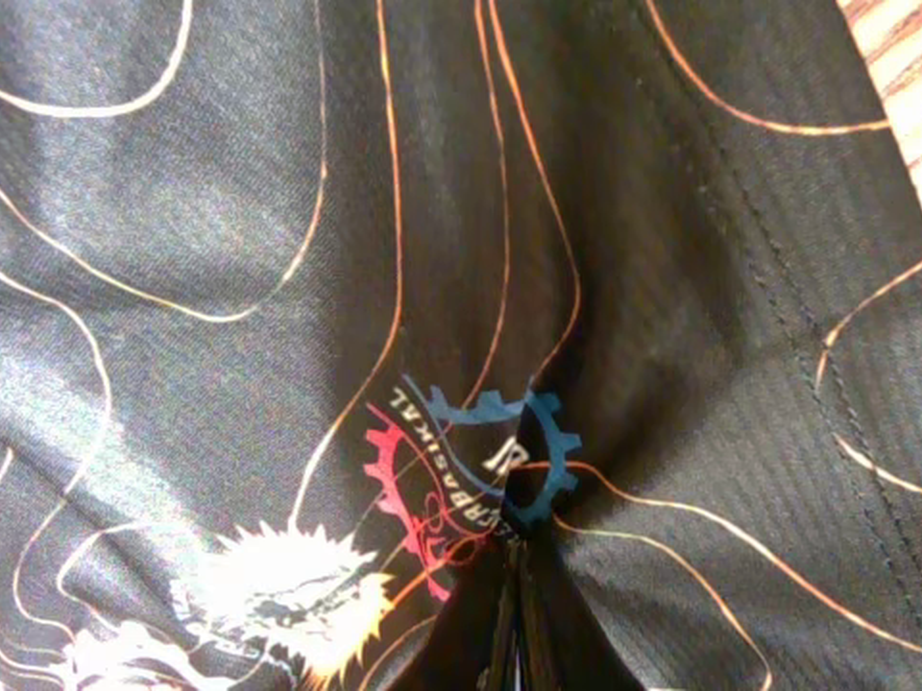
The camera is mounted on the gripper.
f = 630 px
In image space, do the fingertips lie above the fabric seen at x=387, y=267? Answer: No.
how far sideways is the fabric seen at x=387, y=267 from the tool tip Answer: 1.7 cm to the left, roughly.
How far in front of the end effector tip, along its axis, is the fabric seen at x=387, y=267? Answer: Approximately 0.7 cm.
